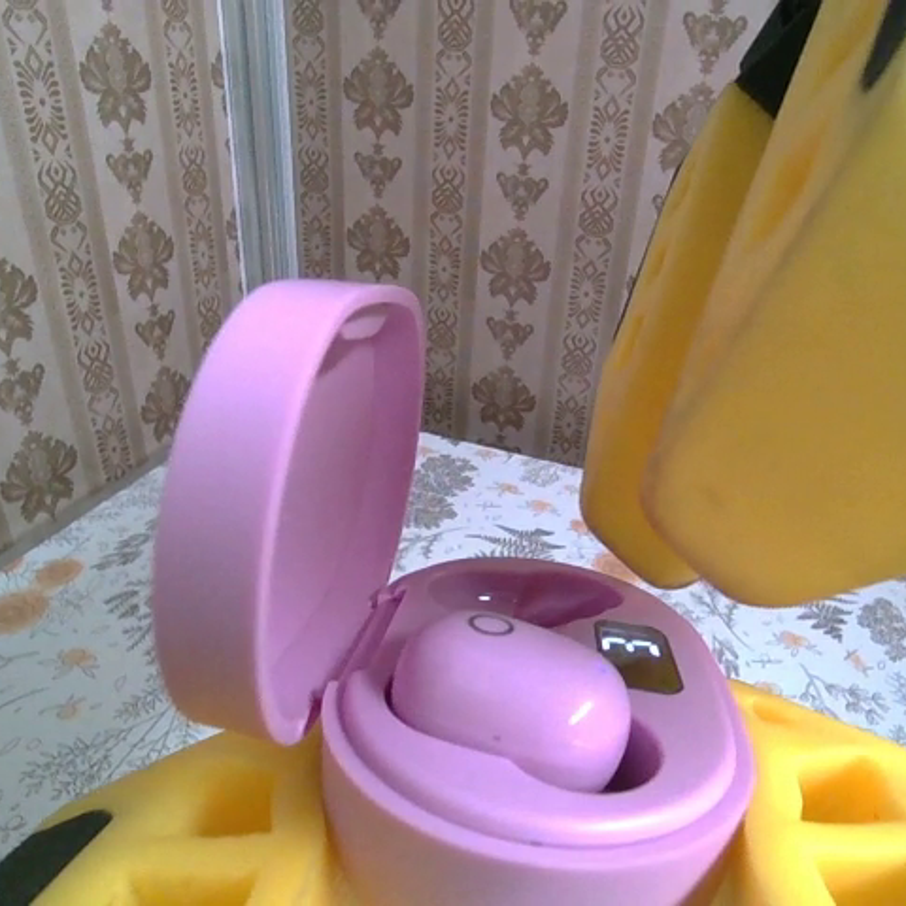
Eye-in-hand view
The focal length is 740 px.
Operator: Knock the small pink earbud @ (497,684) into the small display @ (635,650): which way does the small display @ (635,650) go on camera, left or right?
Robot: right
Operator: To keep the small display @ (635,650) in the shot while discarding one half, left or right, which half goes?
Robot: left
